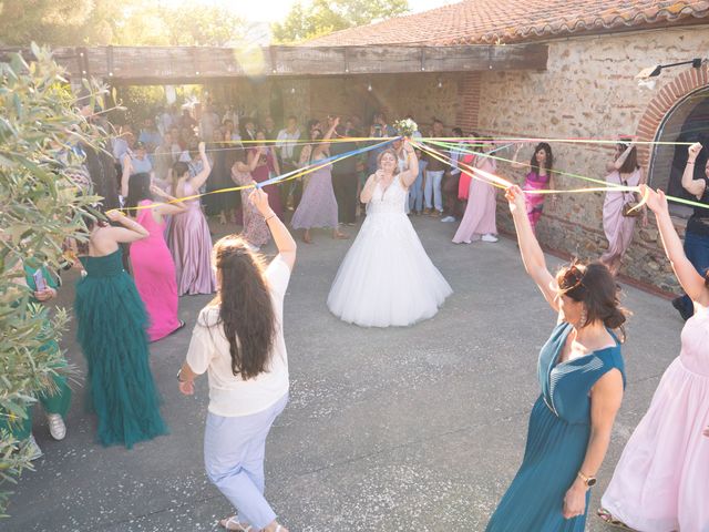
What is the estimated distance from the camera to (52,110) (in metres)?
1.58

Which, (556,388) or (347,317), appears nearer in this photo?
(556,388)

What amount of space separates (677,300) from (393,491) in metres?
4.22

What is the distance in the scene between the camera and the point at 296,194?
11.1m

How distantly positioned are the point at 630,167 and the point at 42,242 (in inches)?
278

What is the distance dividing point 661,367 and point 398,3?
51108mm

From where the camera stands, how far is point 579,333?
225 cm

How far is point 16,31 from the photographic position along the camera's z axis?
15.2 meters

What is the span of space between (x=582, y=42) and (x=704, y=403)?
21.5 feet

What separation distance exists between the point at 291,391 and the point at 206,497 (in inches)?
51.0

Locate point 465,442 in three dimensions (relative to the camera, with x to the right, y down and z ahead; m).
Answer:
(0.80, 1.27, 3.92)

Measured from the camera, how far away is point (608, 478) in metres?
3.57

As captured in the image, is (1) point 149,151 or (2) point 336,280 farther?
(1) point 149,151

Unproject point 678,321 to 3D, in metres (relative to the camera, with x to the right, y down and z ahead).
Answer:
(3.58, 0.62, 6.01)

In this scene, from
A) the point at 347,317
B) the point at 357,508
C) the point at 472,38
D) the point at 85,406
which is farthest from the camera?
the point at 472,38

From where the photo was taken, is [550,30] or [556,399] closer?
[556,399]

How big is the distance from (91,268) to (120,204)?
11.1ft

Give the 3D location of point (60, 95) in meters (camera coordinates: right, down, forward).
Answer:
(-0.90, -0.52, 1.67)

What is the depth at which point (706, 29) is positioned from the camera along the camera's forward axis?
6160mm

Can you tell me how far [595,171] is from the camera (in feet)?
25.6

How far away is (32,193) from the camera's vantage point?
1607mm

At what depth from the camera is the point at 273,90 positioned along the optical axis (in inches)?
701

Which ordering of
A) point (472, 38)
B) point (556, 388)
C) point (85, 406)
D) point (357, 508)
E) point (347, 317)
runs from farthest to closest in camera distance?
point (472, 38) > point (347, 317) > point (85, 406) > point (357, 508) > point (556, 388)
